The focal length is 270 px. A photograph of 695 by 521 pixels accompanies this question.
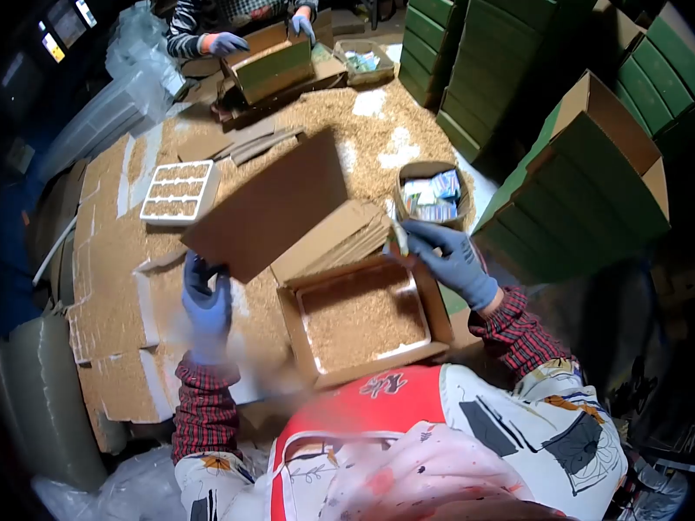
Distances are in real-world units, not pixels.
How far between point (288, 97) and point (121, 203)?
76.3 cm

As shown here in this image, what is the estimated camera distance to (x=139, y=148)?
84.9 centimetres

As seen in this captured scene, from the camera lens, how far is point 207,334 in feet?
1.058

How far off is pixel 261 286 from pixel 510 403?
642mm

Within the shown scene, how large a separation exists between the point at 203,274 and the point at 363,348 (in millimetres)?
331

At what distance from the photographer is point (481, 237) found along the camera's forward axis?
0.637 meters

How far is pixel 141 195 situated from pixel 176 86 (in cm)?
154.1

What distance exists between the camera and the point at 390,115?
0.823m

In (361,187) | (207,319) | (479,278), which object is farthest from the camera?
(361,187)

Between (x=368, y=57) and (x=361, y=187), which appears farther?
(x=368, y=57)

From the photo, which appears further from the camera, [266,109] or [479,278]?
[266,109]

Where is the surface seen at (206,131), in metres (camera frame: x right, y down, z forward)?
(-0.544, -0.494, 0.829)

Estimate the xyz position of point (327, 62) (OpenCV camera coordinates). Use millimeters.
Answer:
(-81, -729, 784)

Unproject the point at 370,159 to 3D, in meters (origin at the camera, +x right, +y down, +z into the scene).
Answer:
(0.069, -0.311, 0.782)

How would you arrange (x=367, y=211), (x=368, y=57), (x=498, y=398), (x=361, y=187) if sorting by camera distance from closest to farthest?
(x=498, y=398)
(x=367, y=211)
(x=361, y=187)
(x=368, y=57)

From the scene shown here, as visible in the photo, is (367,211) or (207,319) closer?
(207,319)

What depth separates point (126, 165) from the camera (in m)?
0.791

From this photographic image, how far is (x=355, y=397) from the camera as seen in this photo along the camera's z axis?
1.011 feet

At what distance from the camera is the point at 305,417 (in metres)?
0.278

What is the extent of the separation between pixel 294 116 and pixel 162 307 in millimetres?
762

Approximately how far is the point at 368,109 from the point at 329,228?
510 millimetres

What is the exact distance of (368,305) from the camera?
1.720ft

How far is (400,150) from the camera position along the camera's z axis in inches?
31.14
